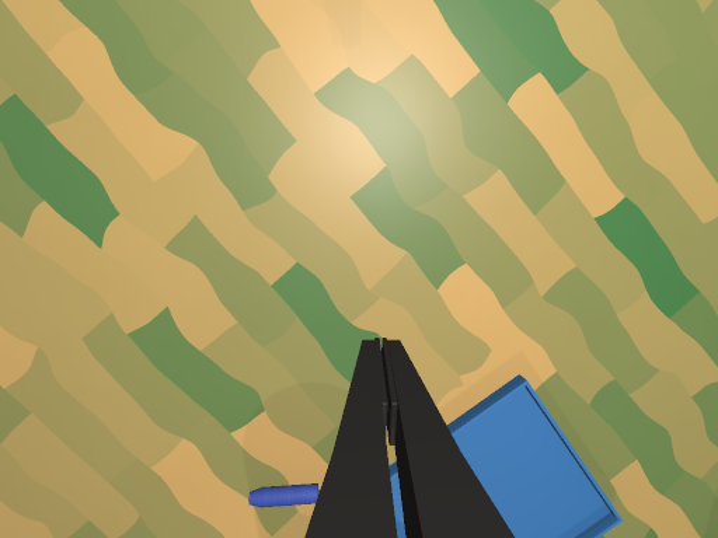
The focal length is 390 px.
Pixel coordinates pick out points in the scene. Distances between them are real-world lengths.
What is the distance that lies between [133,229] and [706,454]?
39.0 centimetres

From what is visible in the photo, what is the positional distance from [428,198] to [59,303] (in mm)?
223

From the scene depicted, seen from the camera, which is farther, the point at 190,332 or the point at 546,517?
the point at 546,517

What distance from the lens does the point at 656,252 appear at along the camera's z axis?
0.789 feet

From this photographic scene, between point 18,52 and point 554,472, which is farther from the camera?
point 554,472

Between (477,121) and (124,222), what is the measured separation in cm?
21.2

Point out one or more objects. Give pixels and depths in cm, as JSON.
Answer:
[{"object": "plug", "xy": [283, 495], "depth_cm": 23.2}, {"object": "tray", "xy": [526, 468], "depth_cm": 24.7}]

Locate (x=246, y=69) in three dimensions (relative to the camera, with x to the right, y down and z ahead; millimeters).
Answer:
(-63, -112, 215)

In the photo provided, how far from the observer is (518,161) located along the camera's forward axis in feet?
0.753

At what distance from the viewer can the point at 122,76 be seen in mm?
212

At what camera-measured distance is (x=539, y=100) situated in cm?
22.7

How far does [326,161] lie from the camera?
8.78 inches

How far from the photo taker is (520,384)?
9.18 inches

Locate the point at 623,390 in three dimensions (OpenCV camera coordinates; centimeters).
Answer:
(17.0, 7.8, 24.8)

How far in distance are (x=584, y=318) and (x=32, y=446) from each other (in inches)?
13.54

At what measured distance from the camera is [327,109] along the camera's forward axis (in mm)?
220

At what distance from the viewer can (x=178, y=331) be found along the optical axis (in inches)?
8.97
